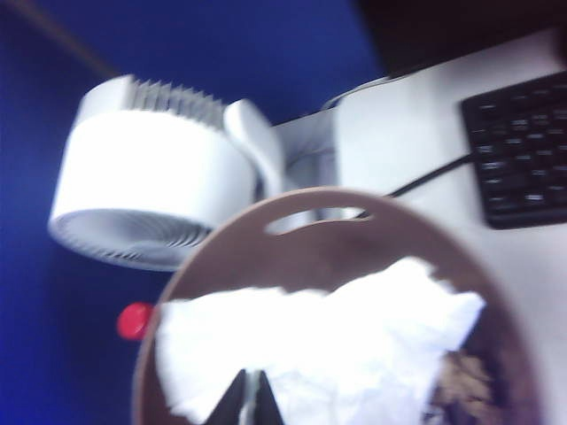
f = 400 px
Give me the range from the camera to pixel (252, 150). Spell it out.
forty-one centimetres
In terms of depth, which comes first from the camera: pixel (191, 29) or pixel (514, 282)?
pixel (514, 282)
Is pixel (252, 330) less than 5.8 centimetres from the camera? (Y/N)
N
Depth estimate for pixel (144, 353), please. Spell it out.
twenty-three centimetres
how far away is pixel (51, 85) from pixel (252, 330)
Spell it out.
forty-eight centimetres
